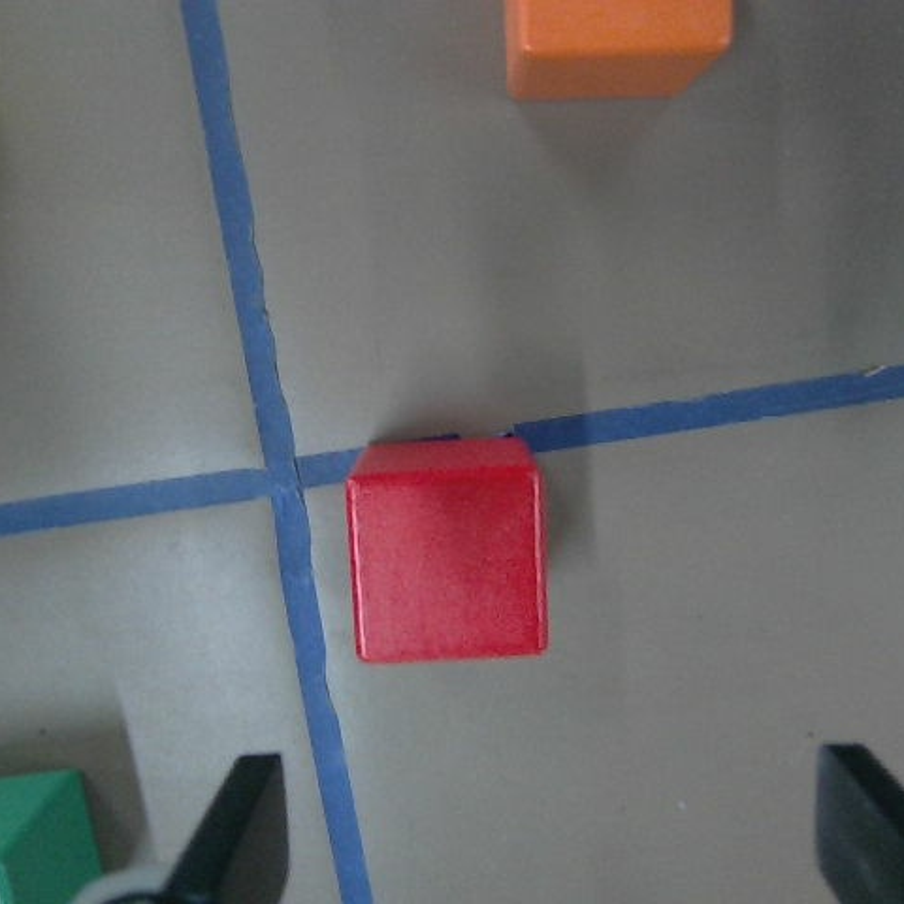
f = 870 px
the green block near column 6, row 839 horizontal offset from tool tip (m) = left 0.142
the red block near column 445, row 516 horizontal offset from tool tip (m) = left 0.021
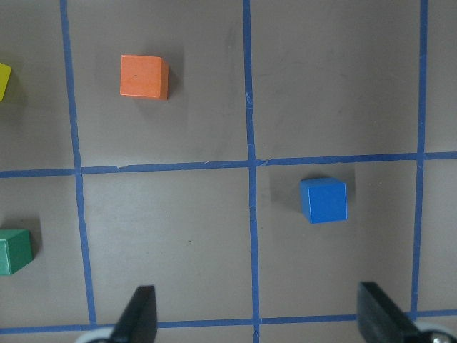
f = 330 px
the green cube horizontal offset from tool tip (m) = left 0.306
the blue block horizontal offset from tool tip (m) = right 0.107
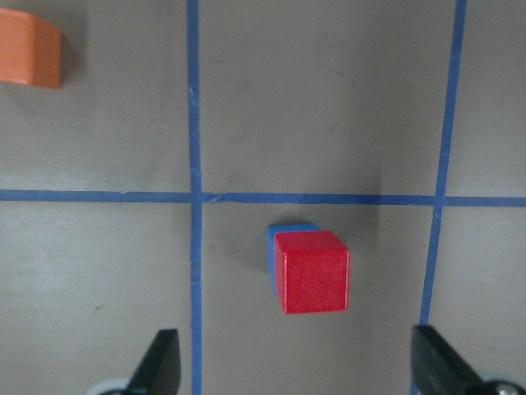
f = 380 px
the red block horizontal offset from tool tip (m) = right 0.023
